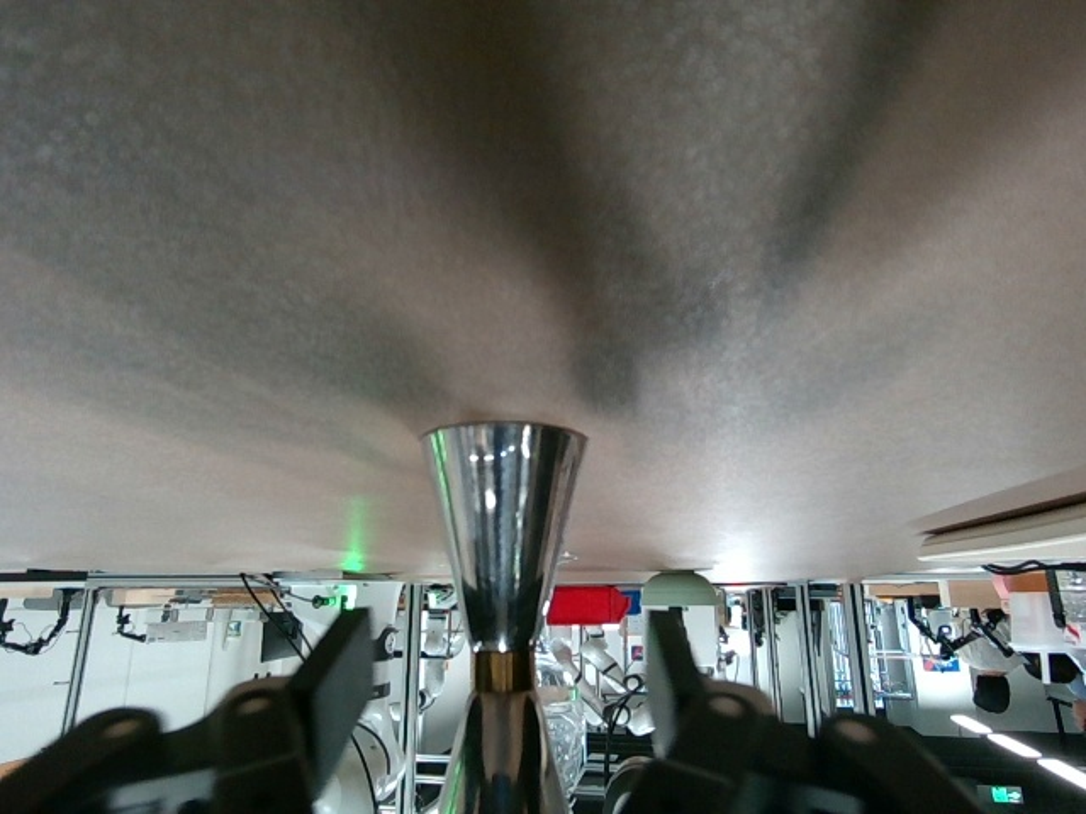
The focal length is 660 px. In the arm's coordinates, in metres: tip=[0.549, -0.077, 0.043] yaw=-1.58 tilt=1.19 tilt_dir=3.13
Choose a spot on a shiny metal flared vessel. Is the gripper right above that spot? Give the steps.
Shiny metal flared vessel: pixel (504, 511)
Spot straight below the gripper: (505, 460)
Error right in the picture ~ 0.002 m
Error up in the picture ~ 0.029 m (as if seen from straight overhead; perspective puts the point's pixel below the landing spot)
Picture right, in the arm's axes = (cos(yaw), sin(yaw)) = (cos(-1.58), sin(-1.58)) = (-0.009, -1.000)
Picture up, in the arm's axes = (-sin(yaw), cos(yaw)) = (1.000, -0.009)
Move = error right * picture right + error up * picture up = 0.002 * (-0.009, -1.000) + 0.029 * (1.000, -0.009) = (0.029, -0.002) m
Goal = tip + move = (0.549, -0.077) + (0.029, -0.002) = (0.578, -0.079) m
Distance to move = sqrt(0.029**2 + (-0.002)**2) = 0.029 m
Lined up (within 0.02 m)? 0.029 >= 0.02, so no
